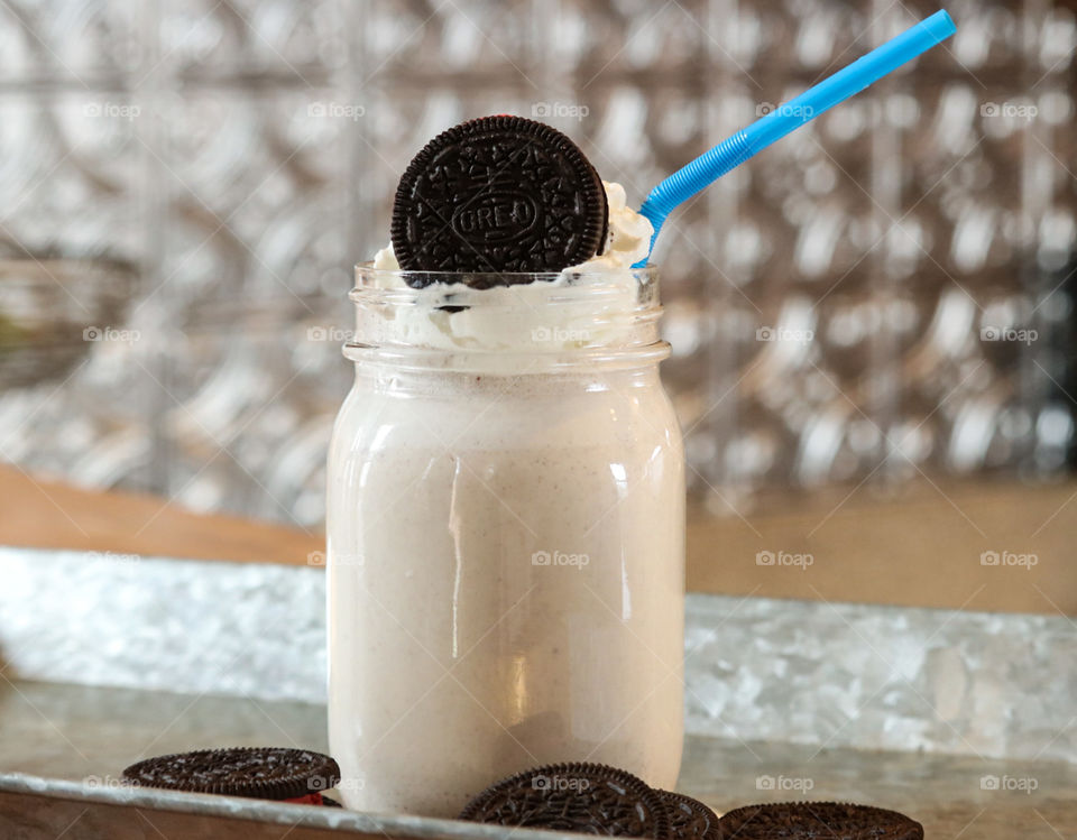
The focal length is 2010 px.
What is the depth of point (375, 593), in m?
0.45
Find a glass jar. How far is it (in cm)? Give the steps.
Position in the image: (503, 535)
Endpoints: (485, 786), (521, 275)
Apparent size = √((521 - 485)² + (786 - 275)²) = 512 px
Actual size ≈ 11.4 cm
Distance from the camera = focal length · actual size / apparent size = 2010 · 11.4 / 512 = 44.8 cm
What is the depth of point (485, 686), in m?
0.44
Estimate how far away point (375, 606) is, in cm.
45.5
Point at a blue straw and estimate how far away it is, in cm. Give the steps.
Position in the image: (792, 118)
Endpoints: (642, 214), (949, 17)
Apparent size = √((949 - 642)² + (214 - 17)²) = 365 px
Actual size ≈ 8.3 cm
Distance from the camera = focal length · actual size / apparent size = 2010 · 8.3 / 365 = 45.7 cm
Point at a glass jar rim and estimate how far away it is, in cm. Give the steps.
Position in the image: (491, 278)
Endpoints: (357, 278), (657, 276)
Apparent size = √((657 - 357)² + (278 - 276)²) = 300 px
Actual size ≈ 6.5 cm
Distance from the camera = focal length · actual size / apparent size = 2010 · 6.5 / 300 = 43.5 cm
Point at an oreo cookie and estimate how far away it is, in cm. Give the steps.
Position in the image: (498, 201)
Endpoints: (393, 214), (604, 190)
Apparent size = √((604 - 393)² + (214 - 190)²) = 212 px
Actual size ≈ 4.6 cm
Distance from the camera = focal length · actual size / apparent size = 2010 · 4.6 / 212 = 43.6 cm
